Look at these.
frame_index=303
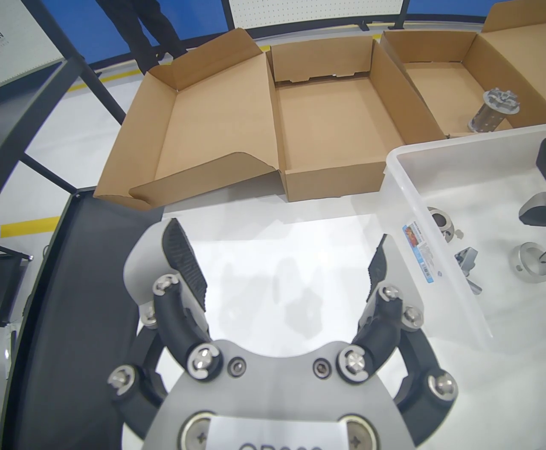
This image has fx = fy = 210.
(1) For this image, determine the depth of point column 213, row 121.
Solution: 332mm.
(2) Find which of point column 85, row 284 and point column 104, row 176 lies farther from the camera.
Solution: Point column 85, row 284.
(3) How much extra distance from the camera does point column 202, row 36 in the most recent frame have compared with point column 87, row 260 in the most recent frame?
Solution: 1020mm.
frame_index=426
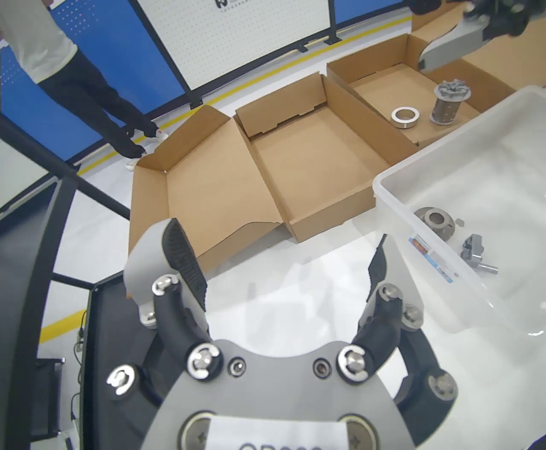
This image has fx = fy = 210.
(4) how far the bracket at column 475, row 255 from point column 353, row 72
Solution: 466mm.
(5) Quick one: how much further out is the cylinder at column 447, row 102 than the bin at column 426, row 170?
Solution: 52mm.
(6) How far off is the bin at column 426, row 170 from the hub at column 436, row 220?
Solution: 72mm.
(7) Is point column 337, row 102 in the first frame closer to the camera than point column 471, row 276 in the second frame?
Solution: No.
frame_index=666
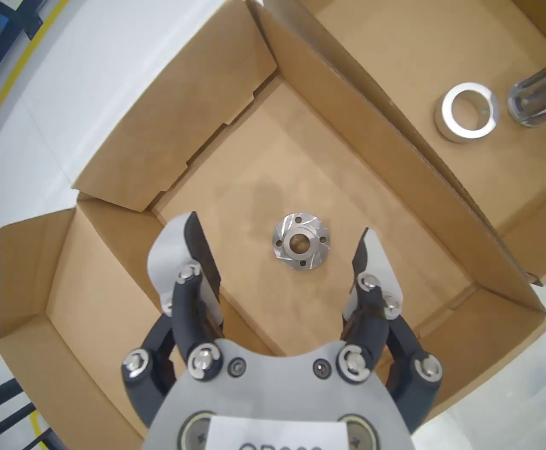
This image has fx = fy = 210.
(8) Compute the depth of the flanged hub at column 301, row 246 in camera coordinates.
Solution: 199mm.
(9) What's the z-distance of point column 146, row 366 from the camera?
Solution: 70mm.
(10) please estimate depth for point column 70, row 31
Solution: 253mm.
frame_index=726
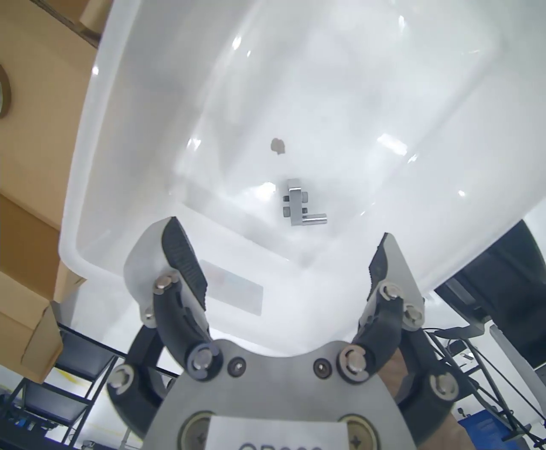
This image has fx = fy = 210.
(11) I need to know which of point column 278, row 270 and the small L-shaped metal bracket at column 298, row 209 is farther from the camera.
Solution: Point column 278, row 270.
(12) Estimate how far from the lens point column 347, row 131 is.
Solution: 170mm.
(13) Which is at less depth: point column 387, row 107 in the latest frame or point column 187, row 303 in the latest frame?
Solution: Point column 187, row 303 in the latest frame.
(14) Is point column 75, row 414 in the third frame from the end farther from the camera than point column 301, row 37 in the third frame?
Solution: Yes.
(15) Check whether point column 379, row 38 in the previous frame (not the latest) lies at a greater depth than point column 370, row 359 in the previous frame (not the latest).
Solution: Yes.
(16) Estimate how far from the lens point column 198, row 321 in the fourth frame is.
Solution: 84mm.
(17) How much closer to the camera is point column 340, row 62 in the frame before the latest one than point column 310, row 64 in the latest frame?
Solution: 20mm.
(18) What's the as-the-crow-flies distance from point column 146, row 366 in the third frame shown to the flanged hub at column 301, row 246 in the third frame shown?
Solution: 152mm.
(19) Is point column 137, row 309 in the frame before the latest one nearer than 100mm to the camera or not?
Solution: No.
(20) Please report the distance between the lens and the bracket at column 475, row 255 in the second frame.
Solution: 236mm.
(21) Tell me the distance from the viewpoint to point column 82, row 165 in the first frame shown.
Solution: 1208mm.
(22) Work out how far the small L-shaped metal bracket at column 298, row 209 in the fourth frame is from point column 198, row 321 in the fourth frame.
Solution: 135mm.
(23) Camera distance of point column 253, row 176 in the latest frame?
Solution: 188mm.
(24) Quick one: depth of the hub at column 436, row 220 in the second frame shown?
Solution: 279mm.
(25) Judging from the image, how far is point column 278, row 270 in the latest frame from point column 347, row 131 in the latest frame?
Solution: 153mm.
